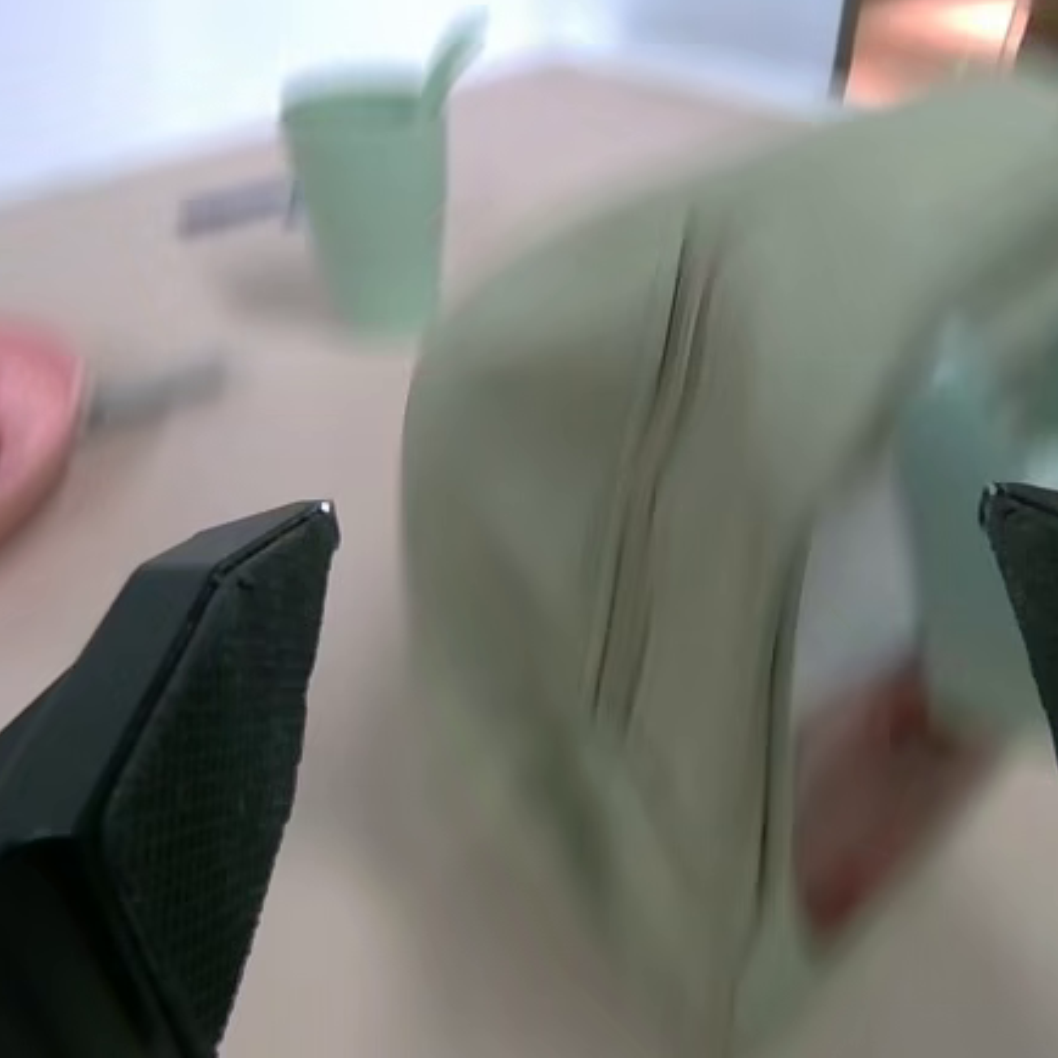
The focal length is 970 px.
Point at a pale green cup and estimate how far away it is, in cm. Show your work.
Location: (369, 235)
Edges: (306, 211), (444, 204)
Span in pixels = √((444 - 306)² + (211 - 204)²) = 138 px
True span ≈ 5.9 cm
Depth = focal length · true span / span in pixels = 970 · 5.9 / 138 = 41.5 cm
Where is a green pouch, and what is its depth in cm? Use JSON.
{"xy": [639, 686], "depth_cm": 16.1}
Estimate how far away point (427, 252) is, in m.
0.430
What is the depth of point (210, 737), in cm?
7.1
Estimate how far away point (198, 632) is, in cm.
7.1
